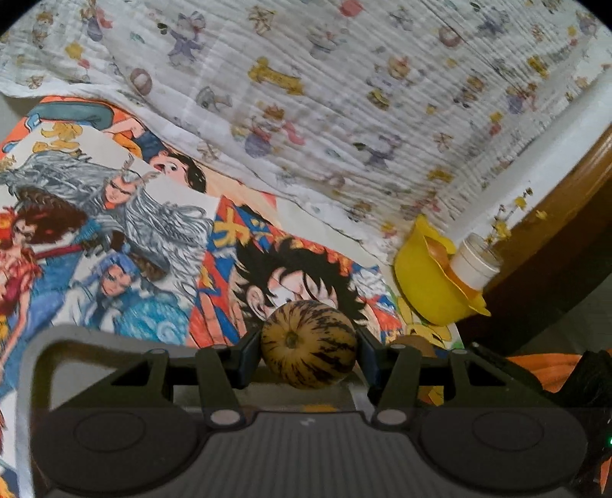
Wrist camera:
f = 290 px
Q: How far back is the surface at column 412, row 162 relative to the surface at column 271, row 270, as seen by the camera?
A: ~9.2 cm
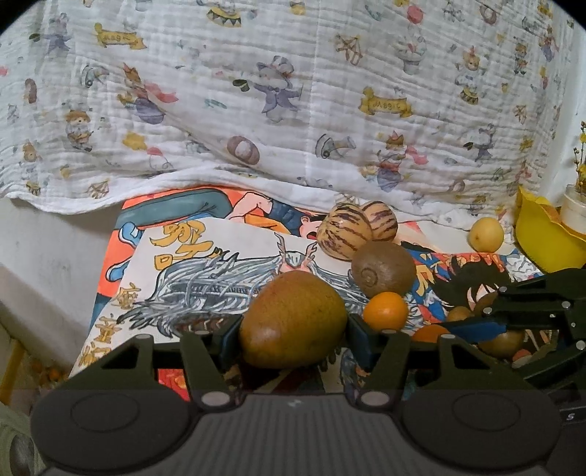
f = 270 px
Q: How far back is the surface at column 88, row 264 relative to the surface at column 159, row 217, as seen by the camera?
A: ~11.8 cm
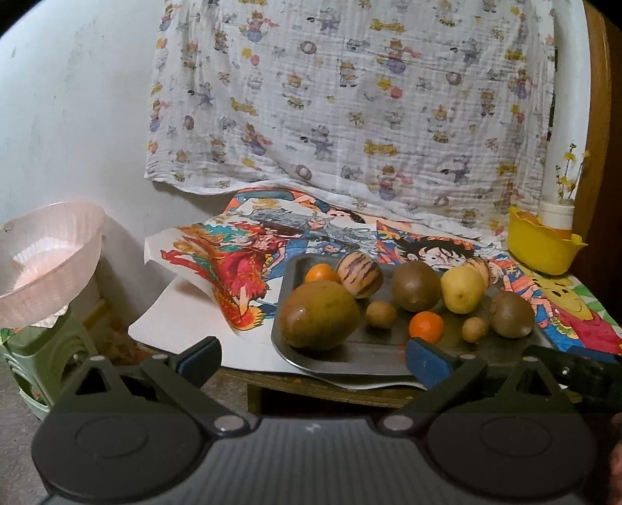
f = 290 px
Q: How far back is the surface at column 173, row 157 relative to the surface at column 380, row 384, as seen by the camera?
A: ~41.2 cm
